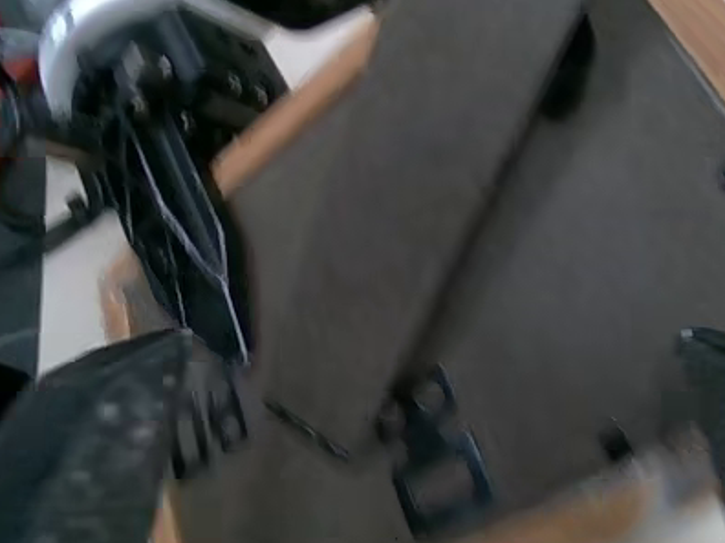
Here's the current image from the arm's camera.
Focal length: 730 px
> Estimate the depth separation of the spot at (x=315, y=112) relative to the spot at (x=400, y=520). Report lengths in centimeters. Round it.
4cm
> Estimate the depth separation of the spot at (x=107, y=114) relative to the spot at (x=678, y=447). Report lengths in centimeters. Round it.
10cm
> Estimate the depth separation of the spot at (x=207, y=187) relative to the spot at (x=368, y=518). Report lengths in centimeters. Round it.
5cm
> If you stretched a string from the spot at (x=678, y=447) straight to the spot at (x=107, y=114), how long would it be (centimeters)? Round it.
17cm
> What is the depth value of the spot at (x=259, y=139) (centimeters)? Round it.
19cm
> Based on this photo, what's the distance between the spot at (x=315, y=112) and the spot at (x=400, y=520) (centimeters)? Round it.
10cm
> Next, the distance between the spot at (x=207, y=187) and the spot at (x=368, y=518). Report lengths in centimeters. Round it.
9cm
